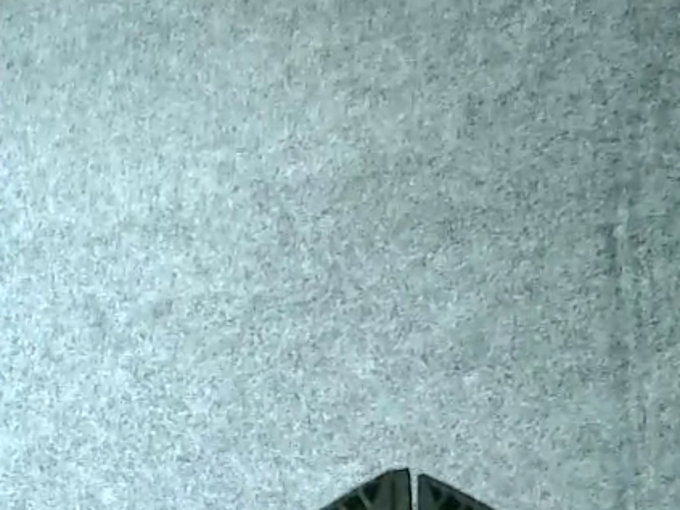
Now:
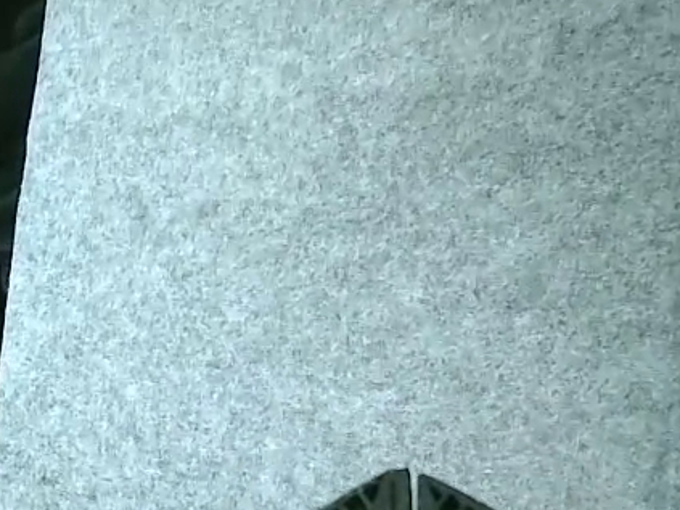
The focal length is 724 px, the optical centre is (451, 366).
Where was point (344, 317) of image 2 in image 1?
[303, 397]
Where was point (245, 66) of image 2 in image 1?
[182, 169]
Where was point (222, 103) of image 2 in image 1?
[165, 206]
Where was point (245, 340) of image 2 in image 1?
[211, 430]
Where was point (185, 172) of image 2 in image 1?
[137, 276]
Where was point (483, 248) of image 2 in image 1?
[425, 314]
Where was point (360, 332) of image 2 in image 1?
[320, 409]
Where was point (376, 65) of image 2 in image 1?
[304, 154]
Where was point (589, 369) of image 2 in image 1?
[539, 418]
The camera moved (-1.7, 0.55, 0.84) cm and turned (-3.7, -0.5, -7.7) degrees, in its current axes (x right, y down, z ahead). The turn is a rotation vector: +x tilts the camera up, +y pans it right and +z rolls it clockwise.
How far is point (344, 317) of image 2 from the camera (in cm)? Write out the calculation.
Same point in image 1: (303, 397)
Lens distortion: small
With the camera's turn undone = (303, 397) rotated by (3.7, 0.5, 7.7) degrees = (310, 331)
Parallax in x = 310 − 344 = -34 px
Pixels from centre = 310 − 451 = -141 px
Depth = (focal length × move right − pixels from centre × move ahead) / parallax = (724 × (-1.7) − (-141) × 0.84) / (-34) = (-1230.8 − (-118.44)) / (-34) = -1112.36 / (-34) = 32.7 cm
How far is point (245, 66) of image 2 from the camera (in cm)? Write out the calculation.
Same point in image 1: (182, 169)
Lens distortion: small
With the camera's turn undone = (182, 169) rotated by (3.7, 0.5, 7.7) degrees = (216, 84)
Parallax in x = 216 − 245 = -29 px
Pixels from centre = 216 − 451 = -235 px
Depth = (focal length × move right − pixels from centre × move ahead) / parallax = (724 × (-1.7) − (-235) × 0.84) / (-29) = (-1230.8 − (-197.4)) / (-29) = -1033.4 / (-29) = 35.6 cm
